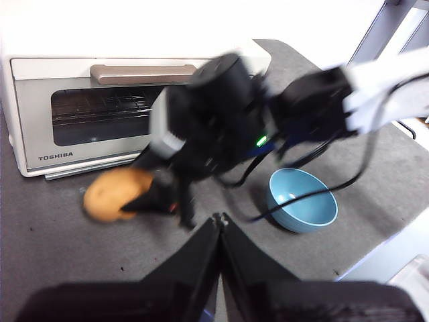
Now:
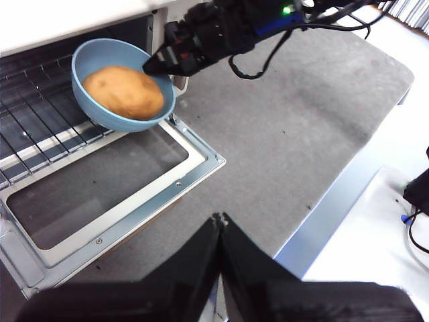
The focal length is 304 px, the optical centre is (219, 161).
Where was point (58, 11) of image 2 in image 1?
[159, 42]
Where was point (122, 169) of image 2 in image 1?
hidden
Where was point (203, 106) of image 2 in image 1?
hidden
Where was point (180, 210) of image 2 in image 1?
hidden
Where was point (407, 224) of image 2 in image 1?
out of view
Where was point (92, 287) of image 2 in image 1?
on the gripper
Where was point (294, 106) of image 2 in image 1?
[334, 176]
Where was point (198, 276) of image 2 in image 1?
on the gripper
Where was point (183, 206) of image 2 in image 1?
hidden
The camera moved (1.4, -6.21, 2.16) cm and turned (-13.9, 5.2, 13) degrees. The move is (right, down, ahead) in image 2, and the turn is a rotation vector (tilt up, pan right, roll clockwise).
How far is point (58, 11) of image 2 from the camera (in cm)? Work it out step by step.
Match in image 1: (159, 42)
Lens distortion: small
Corrected for the turn = (159, 42) rotated by (13.9, -5.2, -13) degrees = (81, -35)
Shift in y = -35 - 11 = -46 px
Pixels from centre = -35 - 161 = -196 px
Depth = (focal length × move down - pixels from centre × move ahead) / shift = (304 × (-6.21) - (-196) × 2.16) / (-46) = (-1887.84 - (-423.36)) / (-46) = -1464.48 / (-46) = 31.8 cm
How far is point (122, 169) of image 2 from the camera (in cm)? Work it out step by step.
Match in image 1: hidden, so can't triangulate
Depth by eye ≈ 46.2 cm
